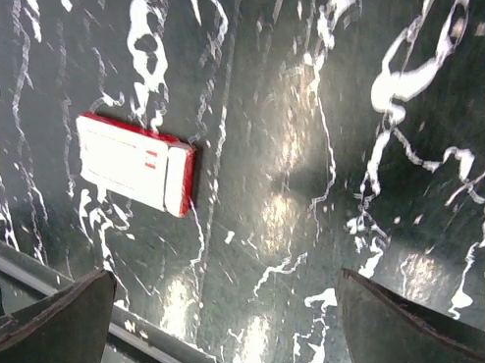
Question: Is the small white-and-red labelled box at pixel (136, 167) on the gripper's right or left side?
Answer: Should be left.

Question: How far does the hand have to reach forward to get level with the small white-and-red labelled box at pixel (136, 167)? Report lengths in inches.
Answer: 3.3 in forward.

